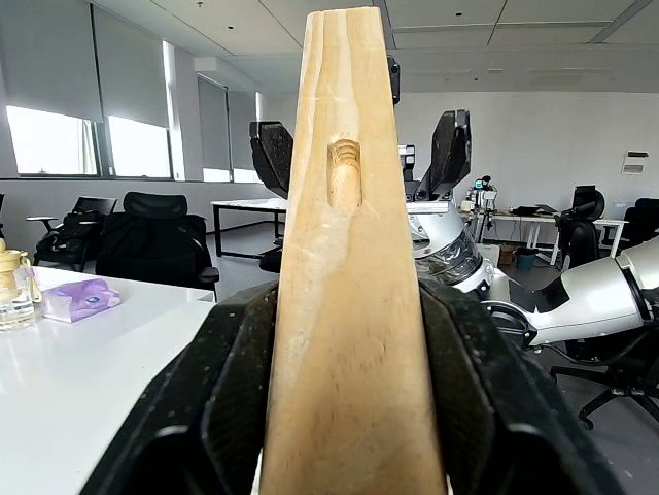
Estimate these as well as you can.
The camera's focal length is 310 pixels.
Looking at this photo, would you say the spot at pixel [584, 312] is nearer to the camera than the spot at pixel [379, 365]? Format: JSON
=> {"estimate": false}
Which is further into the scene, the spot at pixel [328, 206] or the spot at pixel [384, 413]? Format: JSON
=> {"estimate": "spot at pixel [328, 206]"}
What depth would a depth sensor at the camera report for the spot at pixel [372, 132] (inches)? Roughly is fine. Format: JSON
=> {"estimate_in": 4}
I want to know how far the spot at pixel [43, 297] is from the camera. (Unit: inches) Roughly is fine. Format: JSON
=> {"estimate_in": 27}
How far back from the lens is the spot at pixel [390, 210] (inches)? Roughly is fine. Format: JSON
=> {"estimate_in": 3}
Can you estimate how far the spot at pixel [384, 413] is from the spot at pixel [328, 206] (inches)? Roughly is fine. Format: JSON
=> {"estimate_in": 2}
